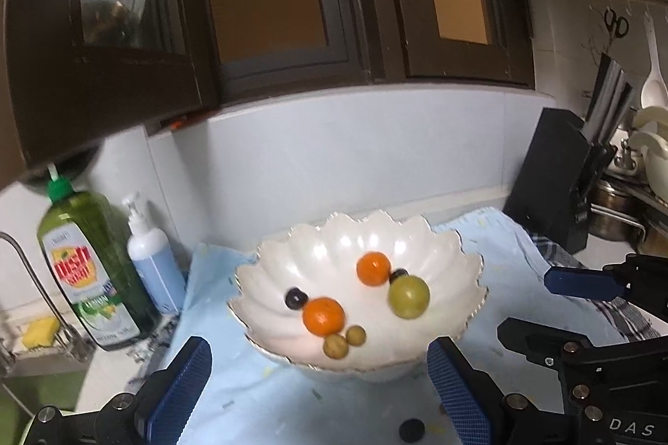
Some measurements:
### If the robot picked up the black knife block at (561, 189), which way would it have to carry it in the image to reach the blue pump bottle at (153, 258), down or up?
Down.

### Which way, left or right, should the white scalloped bowl at (441, 238) be dragged across the image to reach the green dish soap bottle at (89, 268)?
Left.

### To reach the blue pump bottle at (153, 258), which is stationary, would the dark berry move closer to the camera or farther from the camera?
Farther.

